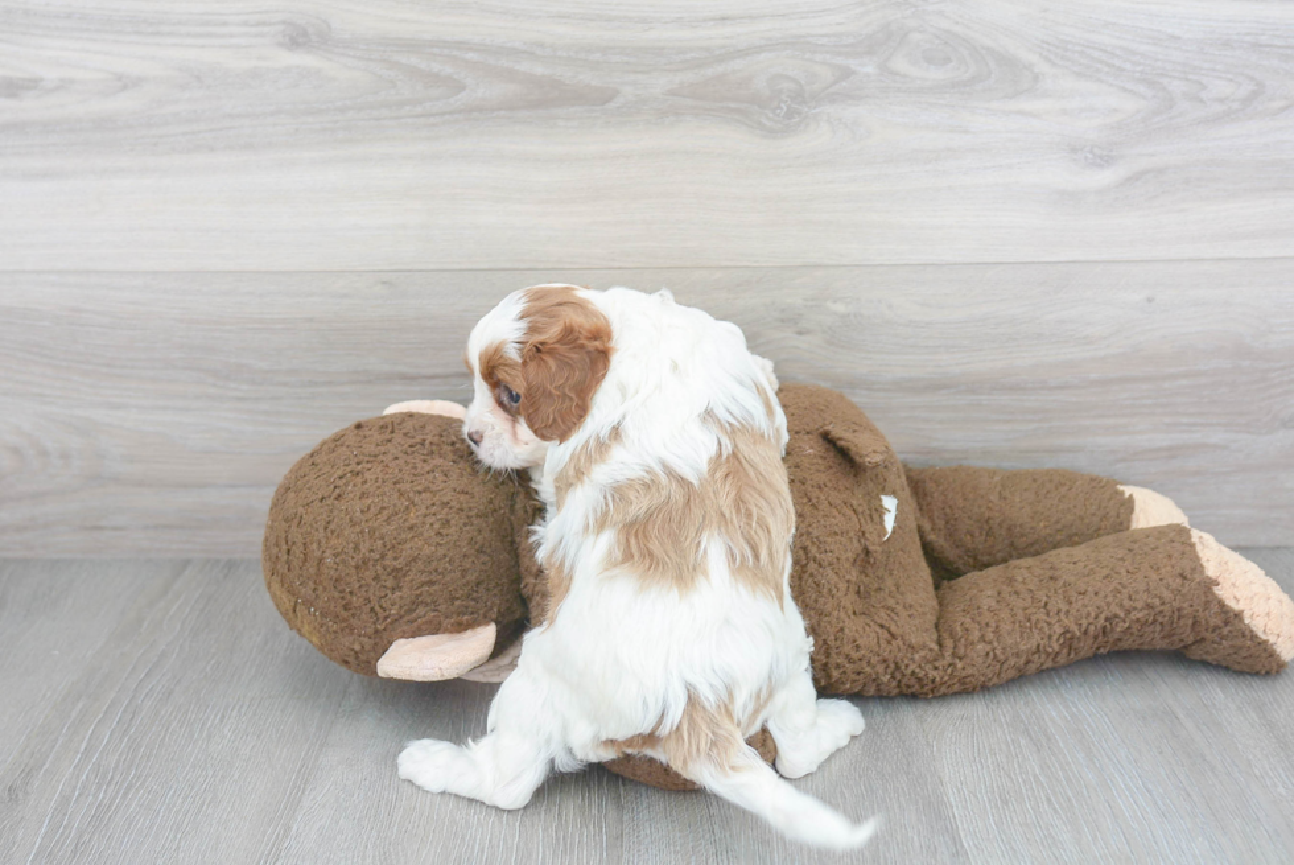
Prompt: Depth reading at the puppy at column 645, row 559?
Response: Roughly 684 mm

